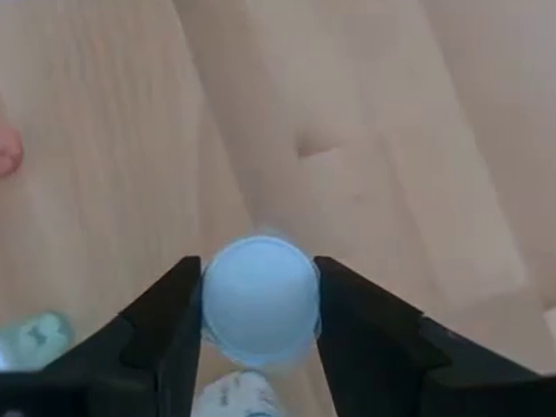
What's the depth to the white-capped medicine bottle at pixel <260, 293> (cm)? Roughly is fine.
Around 10 cm.
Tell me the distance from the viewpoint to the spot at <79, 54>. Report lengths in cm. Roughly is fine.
19 cm.
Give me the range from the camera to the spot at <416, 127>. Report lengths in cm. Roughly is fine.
About 25 cm.
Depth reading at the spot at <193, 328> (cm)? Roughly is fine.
It's 8 cm away.
